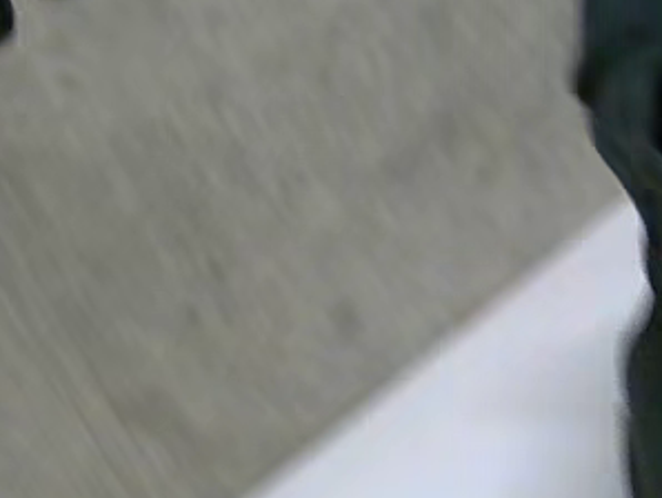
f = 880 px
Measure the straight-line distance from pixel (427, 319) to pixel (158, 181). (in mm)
roughly 269 mm
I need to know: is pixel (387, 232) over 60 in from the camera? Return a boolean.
false
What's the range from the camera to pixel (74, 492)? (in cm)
roughly 63.3 cm
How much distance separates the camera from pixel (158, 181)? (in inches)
roughly 26.8 in
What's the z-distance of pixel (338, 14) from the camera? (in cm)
roughly 76.8 cm
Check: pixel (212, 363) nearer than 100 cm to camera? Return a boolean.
true
